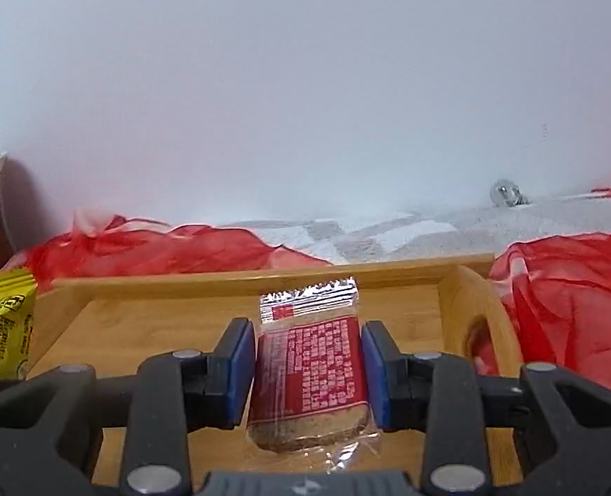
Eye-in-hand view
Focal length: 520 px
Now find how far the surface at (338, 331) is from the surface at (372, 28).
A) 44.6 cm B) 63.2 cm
A
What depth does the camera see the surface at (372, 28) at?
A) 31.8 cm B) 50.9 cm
B
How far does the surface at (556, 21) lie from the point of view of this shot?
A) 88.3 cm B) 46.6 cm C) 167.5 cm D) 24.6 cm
B
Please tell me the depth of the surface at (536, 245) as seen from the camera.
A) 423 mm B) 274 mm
A
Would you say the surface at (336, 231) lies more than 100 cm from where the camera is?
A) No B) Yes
A
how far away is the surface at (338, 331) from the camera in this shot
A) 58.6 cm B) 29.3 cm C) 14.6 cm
C
